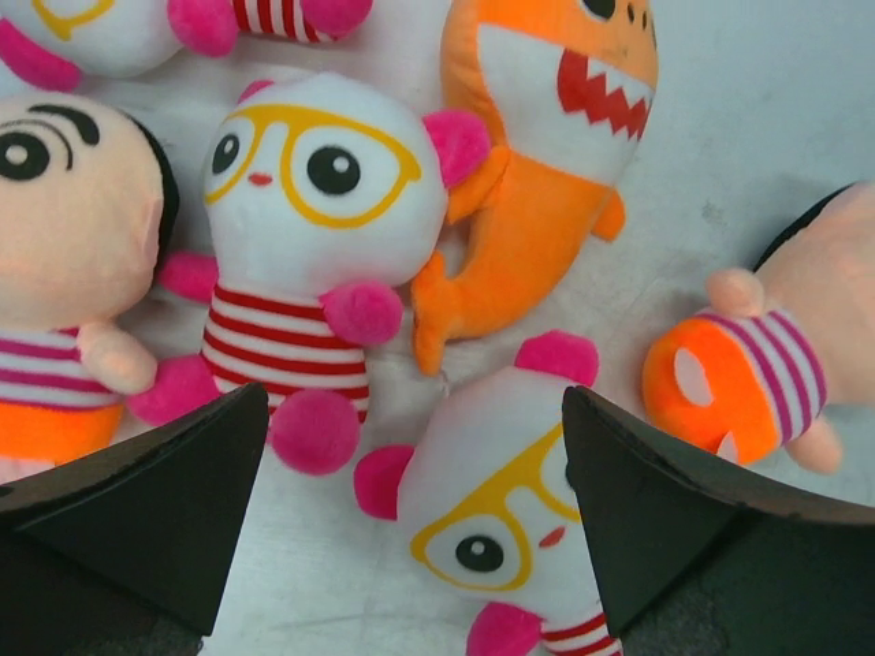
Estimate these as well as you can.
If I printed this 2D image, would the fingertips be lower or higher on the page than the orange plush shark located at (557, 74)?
lower
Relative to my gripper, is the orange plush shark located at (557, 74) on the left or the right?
right
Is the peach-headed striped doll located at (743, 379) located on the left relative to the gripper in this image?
no
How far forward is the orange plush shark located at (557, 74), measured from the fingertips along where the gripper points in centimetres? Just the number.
15.8
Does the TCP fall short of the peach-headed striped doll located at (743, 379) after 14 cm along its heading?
no
